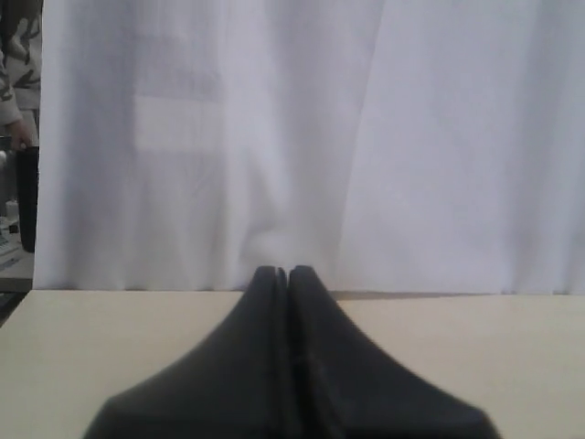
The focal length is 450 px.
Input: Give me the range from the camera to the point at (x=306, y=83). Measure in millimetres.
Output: It's about 621 millimetres away.
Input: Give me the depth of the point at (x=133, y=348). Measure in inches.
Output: Maybe 21.0 inches.
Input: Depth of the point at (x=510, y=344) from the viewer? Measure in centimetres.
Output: Roughly 62.7 centimetres.
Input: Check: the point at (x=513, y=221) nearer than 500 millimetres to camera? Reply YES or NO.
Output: NO.
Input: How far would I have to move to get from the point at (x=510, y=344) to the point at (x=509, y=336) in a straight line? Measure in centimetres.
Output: ~2.3 centimetres
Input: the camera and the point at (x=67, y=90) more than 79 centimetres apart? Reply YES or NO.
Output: NO.
